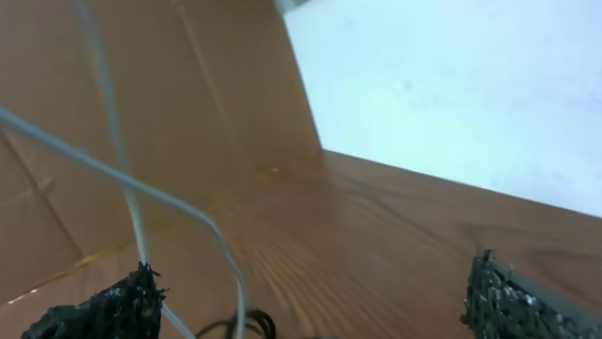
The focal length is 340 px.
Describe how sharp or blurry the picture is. The picture is soft and blurry overall, with little fine detail in the background.
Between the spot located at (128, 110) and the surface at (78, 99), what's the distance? about 3.3 inches
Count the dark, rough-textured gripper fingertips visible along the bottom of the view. Two.
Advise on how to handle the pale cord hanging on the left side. Grip it gently and move it slowly, so that it doesn't snag or get pulled taut.
